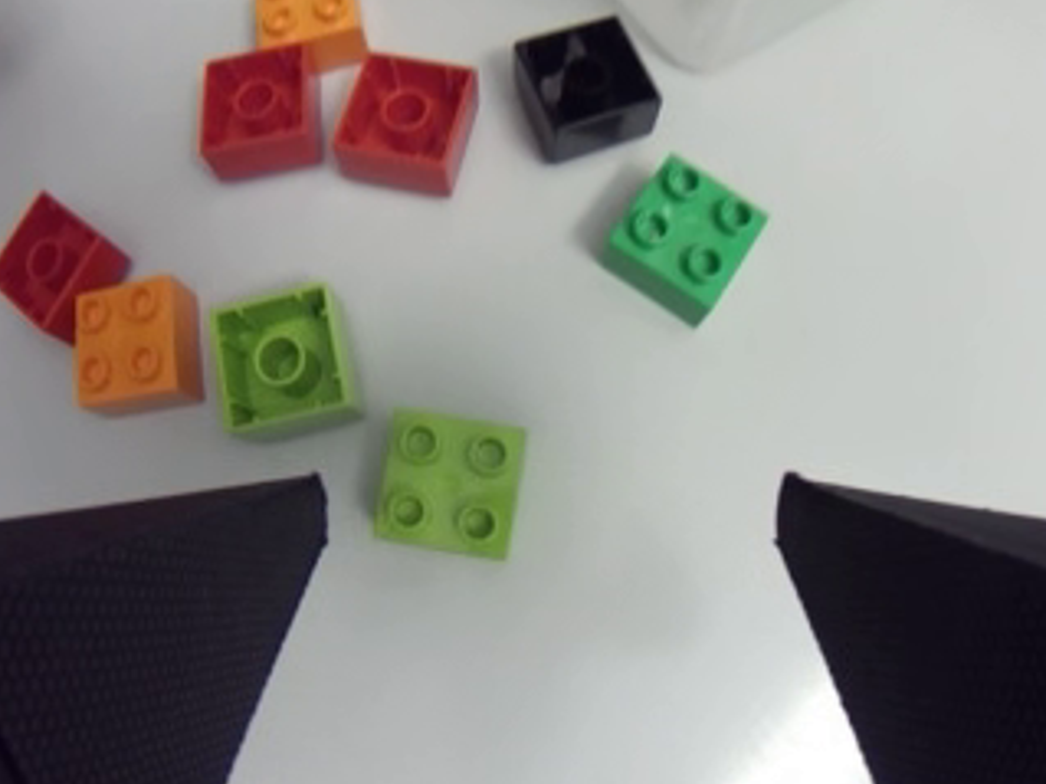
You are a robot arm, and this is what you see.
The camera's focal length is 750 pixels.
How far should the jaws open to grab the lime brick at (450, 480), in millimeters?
32
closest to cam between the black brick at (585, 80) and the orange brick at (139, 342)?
orange brick
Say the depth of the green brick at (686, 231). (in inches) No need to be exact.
7
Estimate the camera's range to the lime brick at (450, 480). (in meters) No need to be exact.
0.17
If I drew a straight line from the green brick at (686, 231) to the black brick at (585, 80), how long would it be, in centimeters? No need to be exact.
5
